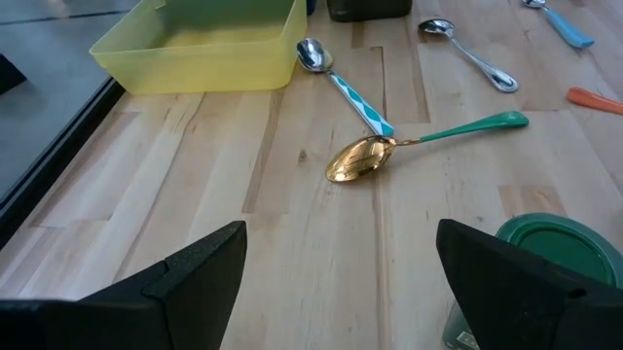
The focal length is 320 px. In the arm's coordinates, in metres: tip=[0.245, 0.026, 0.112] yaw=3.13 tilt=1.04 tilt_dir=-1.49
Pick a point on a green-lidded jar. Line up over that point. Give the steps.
Green-lidded jar: pixel (541, 232)
Going straight down, the gripper lands at: (359, 329)
Offset right in the picture ≈ 0.077 m
Offset up in the picture ≈ 0.007 m
Picture right, in the arm's axes = (cos(yaw), sin(yaw)) = (cos(3.13), sin(3.13)) = (-1.000, 0.012)
Picture up, in the arm's axes = (-sin(yaw), cos(yaw)) = (-0.012, -1.000)
Move = offset right * picture right + offset up * picture up = 0.077 * (-1.000, 0.012) + 0.007 * (-0.012, -1.000) = (-0.077, -0.006) m
New position = tip + move = (0.245, 0.026) + (-0.077, -0.006) = (0.168, 0.020) m
Distance to move = sqrt((-0.077)^2 + (-0.006)^2) = 0.077 m
Lined up already (within 0.02 m)? 0.077 >= 0.02, so no
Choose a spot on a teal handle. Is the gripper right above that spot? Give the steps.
Teal handle: pixel (380, 125)
Going straight down, the gripper lands at: (359, 329)
Offset right in the picture ≈ 0.037 m
Offset up in the picture ≈ 0.181 m
Picture right, in the arm's axes = (cos(yaw), sin(yaw)) = (cos(3.13), sin(3.13)) = (-1.000, 0.012)
Picture up, in the arm's axes = (-sin(yaw), cos(yaw)) = (-0.012, -1.000)
Move = offset right * picture right + offset up * picture up = 0.037 * (-1.000, 0.012) + 0.181 * (-0.012, -1.000) = (-0.039, -0.181) m
New position = tip + move = (0.245, 0.026) + (-0.039, -0.181) = (0.206, -0.155) m
Distance to move = sqrt((-0.039)^2 + (-0.181)^2) = 0.185 m
Lined up (within 0.02 m)? 0.185 >= 0.02, so no
